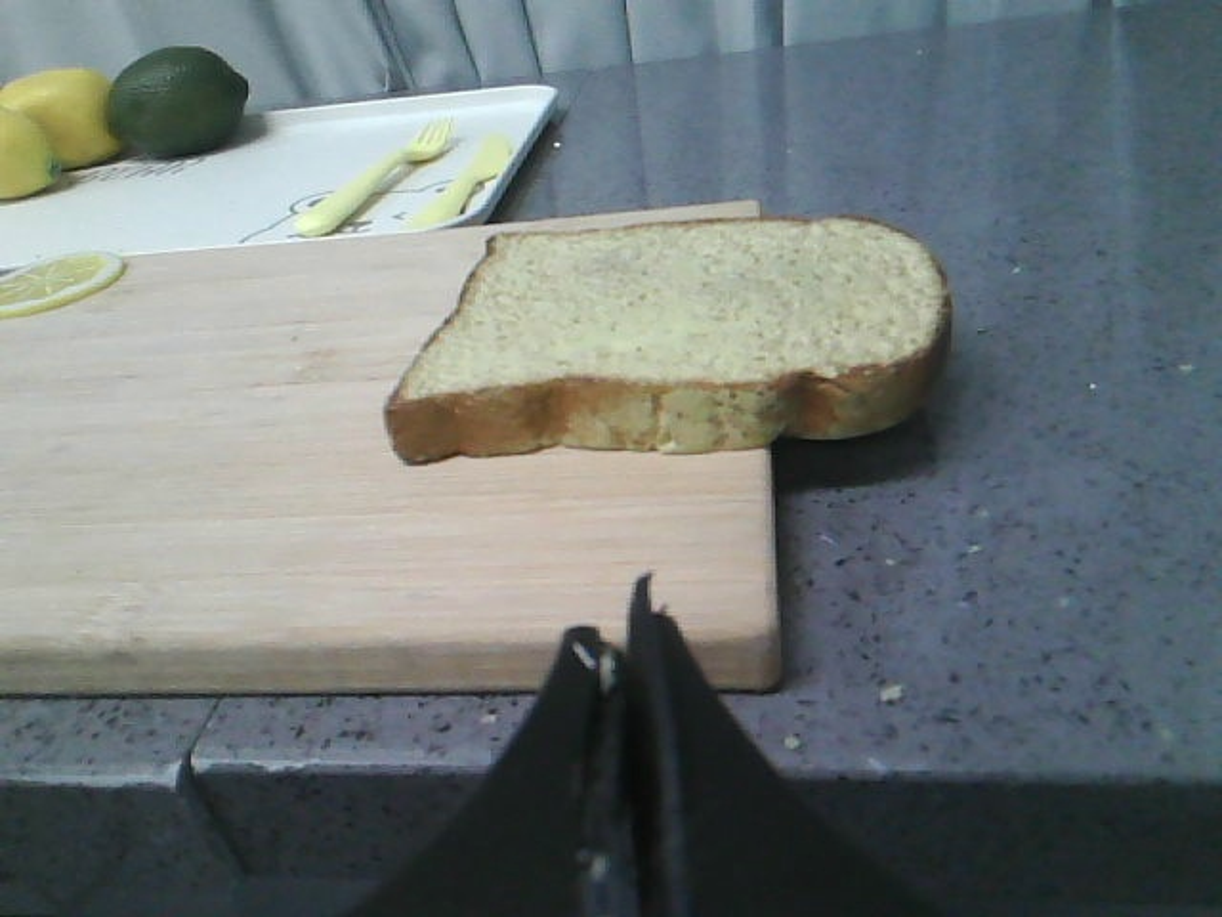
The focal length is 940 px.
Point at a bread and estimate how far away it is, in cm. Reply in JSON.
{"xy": [688, 333], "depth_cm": 25.4}
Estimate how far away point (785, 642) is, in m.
0.20
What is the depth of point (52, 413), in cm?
29.8
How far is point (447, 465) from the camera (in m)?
0.24
